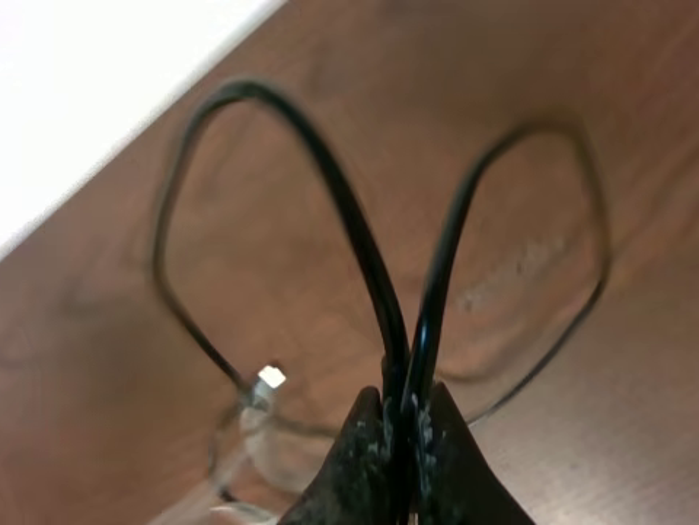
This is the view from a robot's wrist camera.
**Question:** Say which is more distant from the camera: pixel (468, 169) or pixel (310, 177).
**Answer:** Pixel (310, 177).

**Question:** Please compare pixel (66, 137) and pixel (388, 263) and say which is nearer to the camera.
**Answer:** Pixel (388, 263).

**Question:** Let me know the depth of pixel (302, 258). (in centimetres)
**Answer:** 38.1 cm.

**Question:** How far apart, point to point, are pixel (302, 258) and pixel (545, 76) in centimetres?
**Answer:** 22.3 cm.

